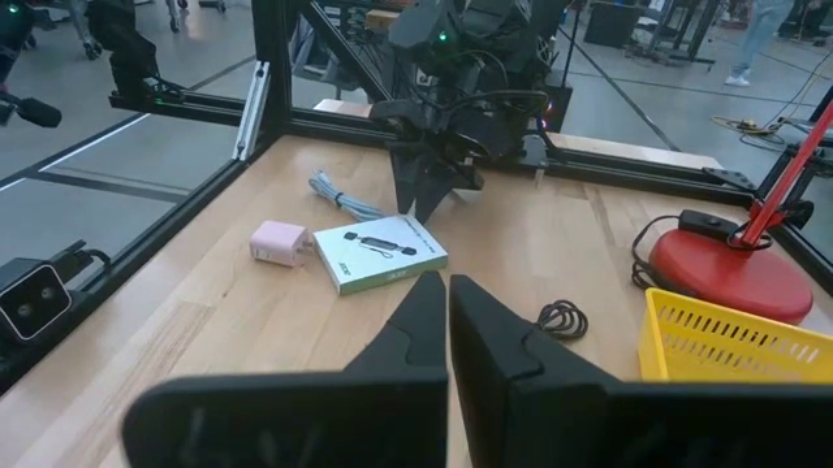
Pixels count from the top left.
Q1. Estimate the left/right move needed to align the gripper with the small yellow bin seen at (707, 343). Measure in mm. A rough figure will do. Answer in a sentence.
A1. The off-center distance of the small yellow bin seen at (707, 343) from the gripper centerline is 237 millimetres to the right.

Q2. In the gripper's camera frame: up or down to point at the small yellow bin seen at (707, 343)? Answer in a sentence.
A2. Pointing the TCP at the small yellow bin seen at (707, 343) means moving it in the image down.

